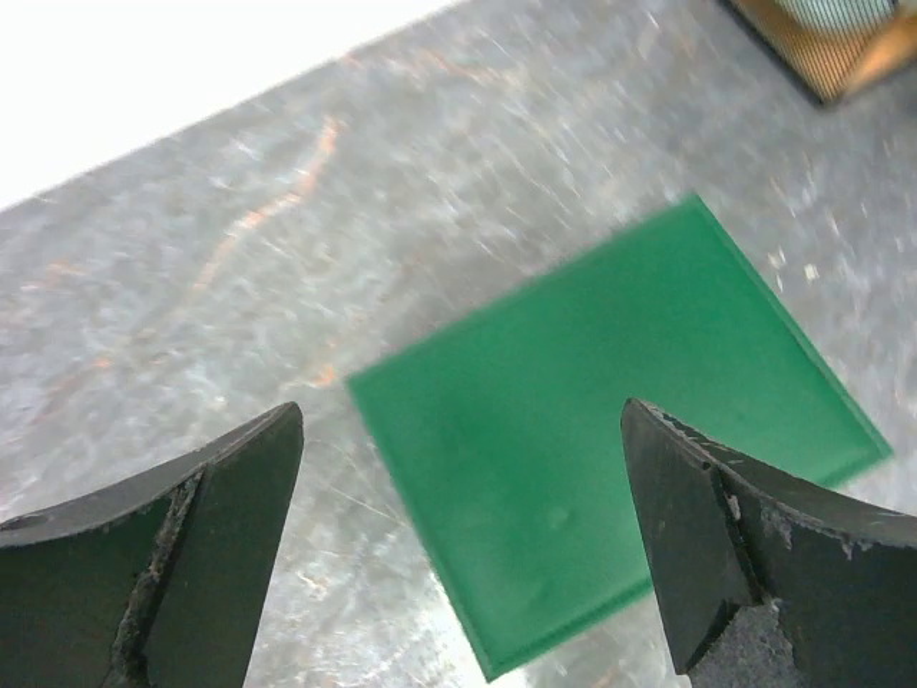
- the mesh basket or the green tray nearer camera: The green tray
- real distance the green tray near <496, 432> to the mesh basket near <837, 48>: 378 mm
